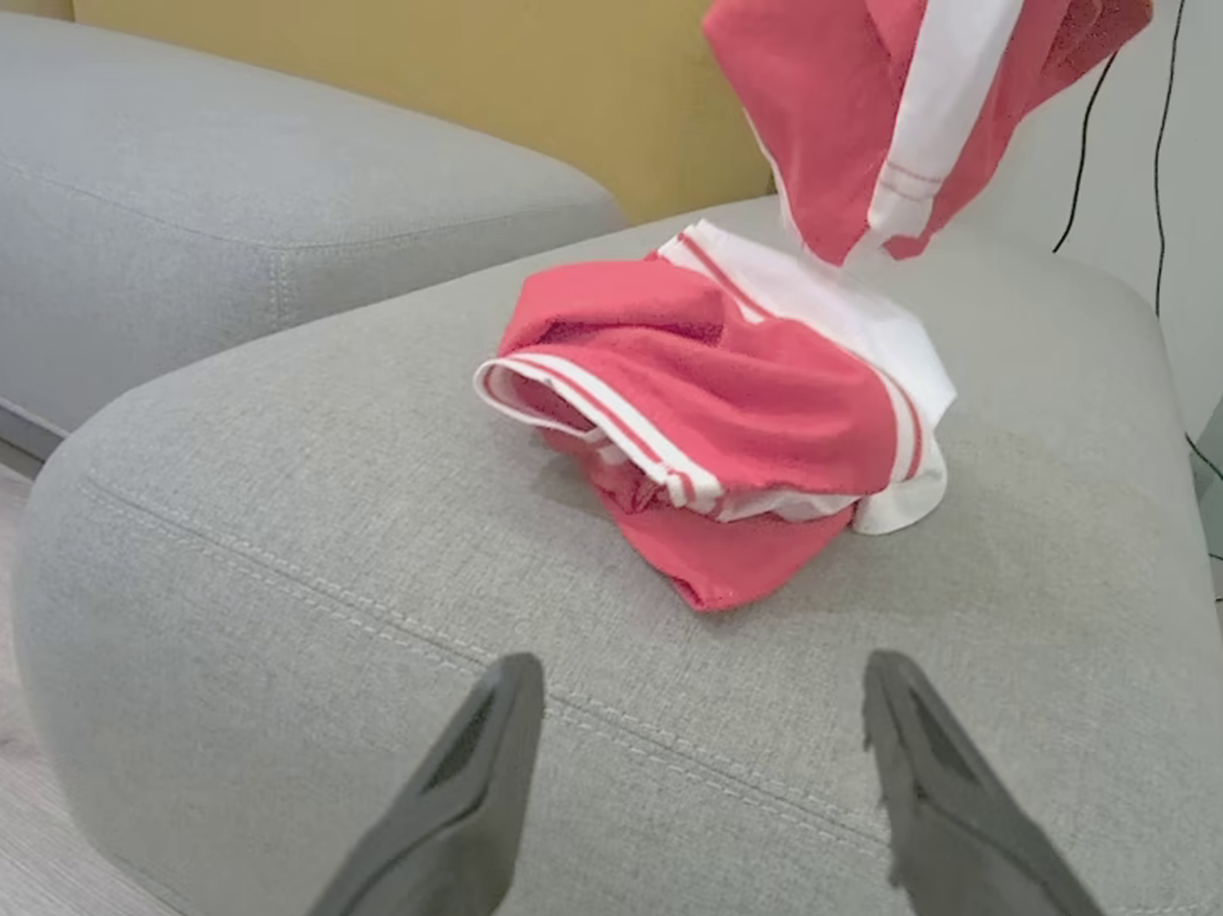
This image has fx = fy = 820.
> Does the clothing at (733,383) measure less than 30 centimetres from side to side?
yes
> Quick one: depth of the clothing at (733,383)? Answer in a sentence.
In camera coordinates, the clothing at (733,383) has a depth of 29 centimetres.
